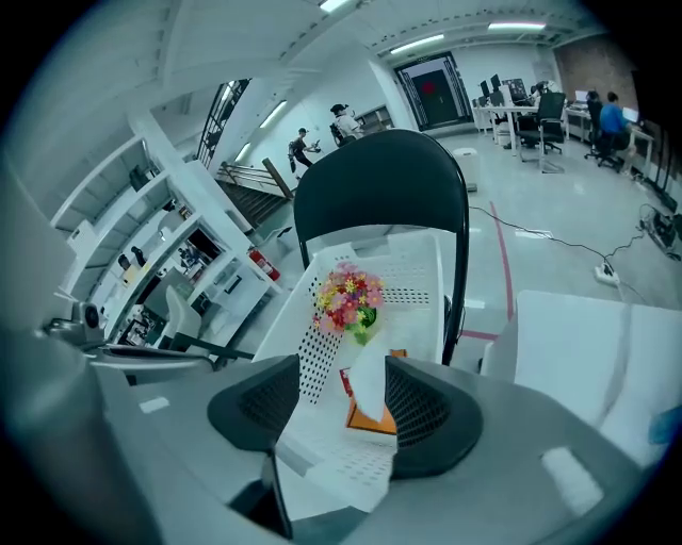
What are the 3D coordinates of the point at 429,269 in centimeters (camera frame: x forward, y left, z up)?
(28.2, -16.8, 1.3)

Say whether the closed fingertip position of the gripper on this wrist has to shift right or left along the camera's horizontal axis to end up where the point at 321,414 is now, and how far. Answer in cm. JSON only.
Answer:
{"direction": "left", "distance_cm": 3.8}

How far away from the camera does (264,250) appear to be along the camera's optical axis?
1.98m

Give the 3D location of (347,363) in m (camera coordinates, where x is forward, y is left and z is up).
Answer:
(0.359, -0.016, -0.208)

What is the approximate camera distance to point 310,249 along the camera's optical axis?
1.84 meters

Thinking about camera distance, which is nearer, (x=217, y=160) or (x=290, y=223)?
(x=290, y=223)

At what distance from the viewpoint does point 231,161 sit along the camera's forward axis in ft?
13.04

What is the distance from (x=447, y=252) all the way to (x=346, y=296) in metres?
0.97

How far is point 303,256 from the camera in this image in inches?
19.96

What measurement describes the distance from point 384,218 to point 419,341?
0.28 meters

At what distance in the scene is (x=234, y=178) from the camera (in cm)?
420.4

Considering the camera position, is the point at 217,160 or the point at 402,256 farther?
the point at 217,160

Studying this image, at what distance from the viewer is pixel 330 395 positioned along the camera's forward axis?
320mm

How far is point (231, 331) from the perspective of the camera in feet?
4.00

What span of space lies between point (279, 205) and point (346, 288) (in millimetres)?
4529

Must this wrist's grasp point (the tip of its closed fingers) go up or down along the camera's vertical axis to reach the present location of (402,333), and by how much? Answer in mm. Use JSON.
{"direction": "down", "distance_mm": 81}

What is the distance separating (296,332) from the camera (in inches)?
11.81

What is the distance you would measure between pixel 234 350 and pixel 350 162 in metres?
1.10

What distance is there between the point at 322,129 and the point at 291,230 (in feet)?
10.90

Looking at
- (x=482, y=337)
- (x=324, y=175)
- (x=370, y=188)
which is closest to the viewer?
(x=370, y=188)

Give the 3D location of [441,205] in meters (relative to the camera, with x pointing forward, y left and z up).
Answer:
(0.224, -0.163, 0.115)

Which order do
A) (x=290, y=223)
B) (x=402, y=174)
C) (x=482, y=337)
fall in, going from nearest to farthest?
1. (x=402, y=174)
2. (x=482, y=337)
3. (x=290, y=223)

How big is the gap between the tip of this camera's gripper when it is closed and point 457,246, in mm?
258

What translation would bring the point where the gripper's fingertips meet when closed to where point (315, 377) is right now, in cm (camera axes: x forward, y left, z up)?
(21.6, 4.9, -17.1)

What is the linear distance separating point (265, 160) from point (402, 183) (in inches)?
175.49

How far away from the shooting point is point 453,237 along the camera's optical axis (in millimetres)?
994
